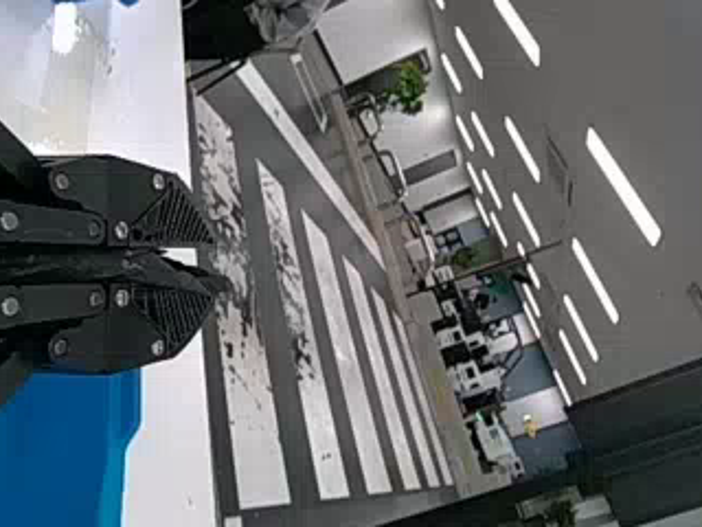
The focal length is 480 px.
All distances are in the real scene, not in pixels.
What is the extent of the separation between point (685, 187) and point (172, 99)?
3770 mm

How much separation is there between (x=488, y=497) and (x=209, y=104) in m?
2.644

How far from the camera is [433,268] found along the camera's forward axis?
26.330ft

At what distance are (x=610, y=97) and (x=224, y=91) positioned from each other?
308.8cm

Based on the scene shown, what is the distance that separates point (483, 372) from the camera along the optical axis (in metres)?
9.115

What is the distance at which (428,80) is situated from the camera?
7761 mm

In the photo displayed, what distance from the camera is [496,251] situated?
26.293 ft

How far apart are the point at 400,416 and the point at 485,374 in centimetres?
510.5

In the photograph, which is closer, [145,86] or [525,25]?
[145,86]

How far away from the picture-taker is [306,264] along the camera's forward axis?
141.03 inches

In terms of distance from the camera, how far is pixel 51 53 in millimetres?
451

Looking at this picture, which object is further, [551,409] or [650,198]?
[551,409]

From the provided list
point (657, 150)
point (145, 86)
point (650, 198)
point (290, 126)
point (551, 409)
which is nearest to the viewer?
point (145, 86)

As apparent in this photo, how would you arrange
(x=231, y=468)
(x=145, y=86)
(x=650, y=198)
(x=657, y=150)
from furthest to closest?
(x=650, y=198) > (x=657, y=150) > (x=231, y=468) > (x=145, y=86)

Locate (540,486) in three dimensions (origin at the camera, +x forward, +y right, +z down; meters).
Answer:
(1.256, 0.508, 0.597)

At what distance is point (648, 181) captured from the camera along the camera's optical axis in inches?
149.75

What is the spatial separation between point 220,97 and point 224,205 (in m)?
1.031

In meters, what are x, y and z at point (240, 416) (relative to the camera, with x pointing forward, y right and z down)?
(1.962, -0.452, 0.624)

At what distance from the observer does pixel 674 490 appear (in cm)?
123.9

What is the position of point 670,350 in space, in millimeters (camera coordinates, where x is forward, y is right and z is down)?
(4627, 3183, 866)

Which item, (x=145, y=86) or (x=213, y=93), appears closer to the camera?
(x=145, y=86)

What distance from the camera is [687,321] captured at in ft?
13.220

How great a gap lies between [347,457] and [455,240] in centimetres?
575.0
